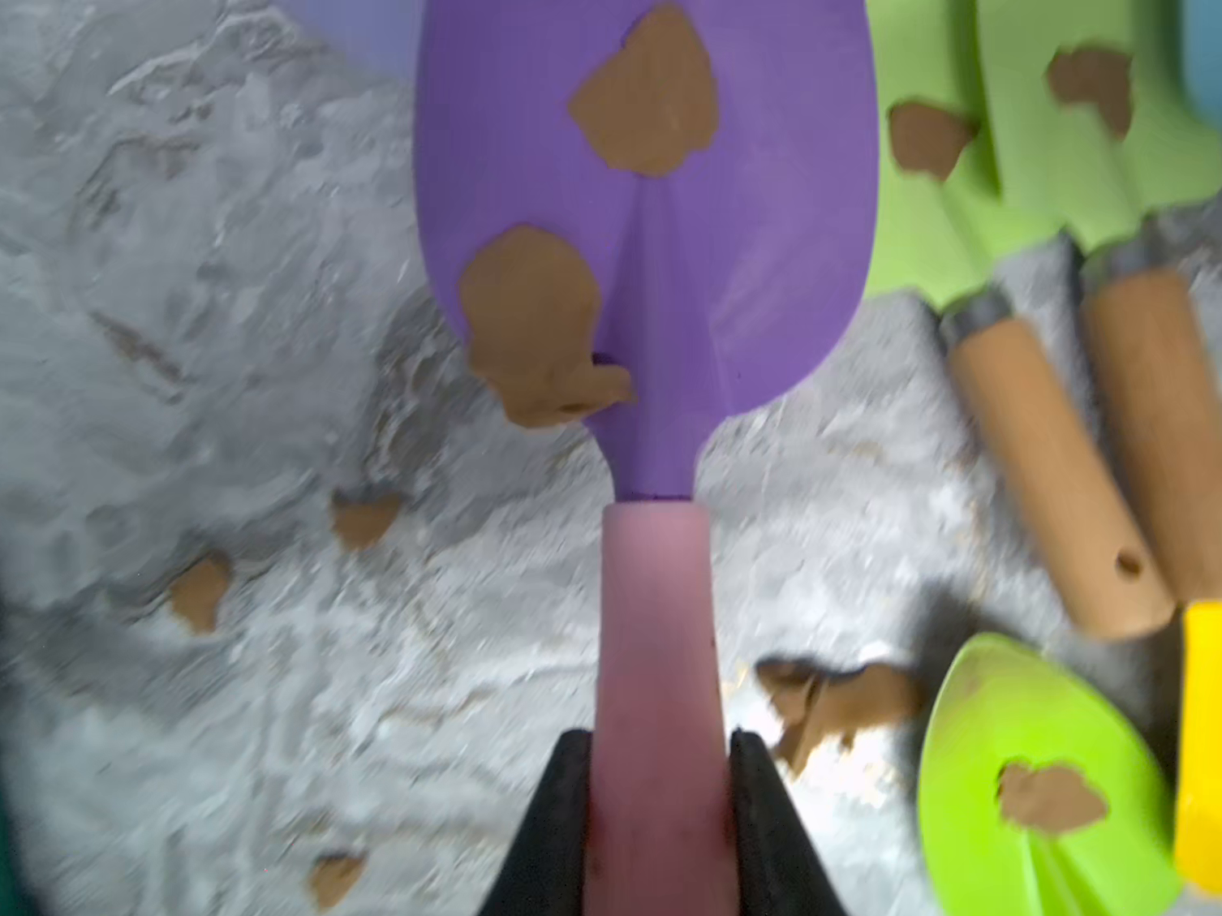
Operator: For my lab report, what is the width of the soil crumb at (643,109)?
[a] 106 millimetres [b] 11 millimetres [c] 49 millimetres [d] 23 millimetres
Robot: [d] 23 millimetres
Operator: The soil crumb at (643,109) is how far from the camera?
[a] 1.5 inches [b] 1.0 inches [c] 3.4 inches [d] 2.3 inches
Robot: [c] 3.4 inches
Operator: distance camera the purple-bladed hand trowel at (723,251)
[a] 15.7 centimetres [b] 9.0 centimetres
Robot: [b] 9.0 centimetres
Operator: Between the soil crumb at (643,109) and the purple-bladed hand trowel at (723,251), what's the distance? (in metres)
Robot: 0.024 metres
